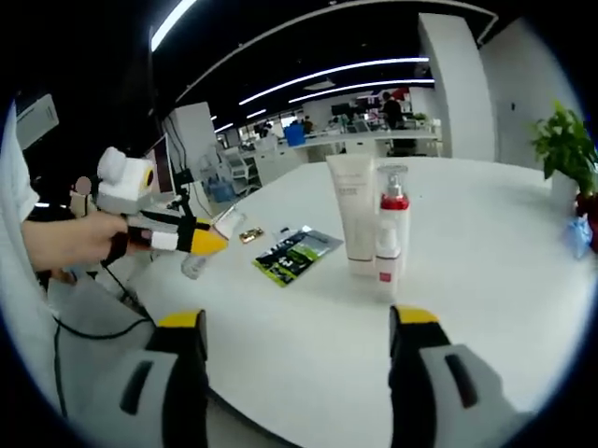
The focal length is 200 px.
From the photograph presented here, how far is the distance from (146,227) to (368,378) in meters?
0.294

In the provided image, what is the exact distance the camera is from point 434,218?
368mm

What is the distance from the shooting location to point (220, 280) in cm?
36.6

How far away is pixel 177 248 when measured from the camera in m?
0.196

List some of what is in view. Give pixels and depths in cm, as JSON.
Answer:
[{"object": "tube", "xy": [350, 215], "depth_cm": 25.2}, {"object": "small bottle", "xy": [385, 257], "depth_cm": 19.9}, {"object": "pump bottle", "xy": [393, 210], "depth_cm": 21.5}]

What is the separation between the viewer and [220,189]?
348.9 centimetres

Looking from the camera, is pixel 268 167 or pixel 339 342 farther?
pixel 268 167

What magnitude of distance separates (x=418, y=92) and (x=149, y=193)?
6278mm

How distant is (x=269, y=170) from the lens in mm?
3027

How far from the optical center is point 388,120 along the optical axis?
10.777 feet

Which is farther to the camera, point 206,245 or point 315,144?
point 315,144

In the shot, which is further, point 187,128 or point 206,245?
point 187,128

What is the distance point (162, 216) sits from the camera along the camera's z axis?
0.739 feet

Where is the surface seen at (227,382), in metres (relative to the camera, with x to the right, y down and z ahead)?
(-0.086, 0.197, 0.170)

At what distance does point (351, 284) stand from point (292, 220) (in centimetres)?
28.7

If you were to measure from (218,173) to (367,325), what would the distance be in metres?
4.116

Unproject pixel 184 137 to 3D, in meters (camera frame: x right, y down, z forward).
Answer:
(-2.599, -1.969, 3.672)

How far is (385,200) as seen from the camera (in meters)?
0.221
